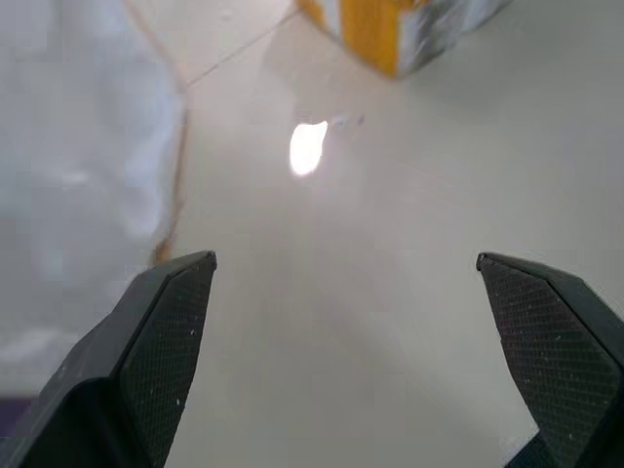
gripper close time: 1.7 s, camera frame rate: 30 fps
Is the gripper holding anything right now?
No, the gripper's fingers are open with nothing between them.

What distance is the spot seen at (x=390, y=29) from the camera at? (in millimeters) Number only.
286

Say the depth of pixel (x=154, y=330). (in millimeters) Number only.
67

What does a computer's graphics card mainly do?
It mainly processes and produces the images shown on a screen.

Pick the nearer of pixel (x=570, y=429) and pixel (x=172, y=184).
pixel (x=570, y=429)

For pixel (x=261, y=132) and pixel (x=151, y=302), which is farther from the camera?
pixel (x=261, y=132)

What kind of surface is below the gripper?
A shiny, pale, smooth surface

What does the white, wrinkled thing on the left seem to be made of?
It looks like thin plastic sheeting.

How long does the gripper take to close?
The gripper takes 1.7 s to close.

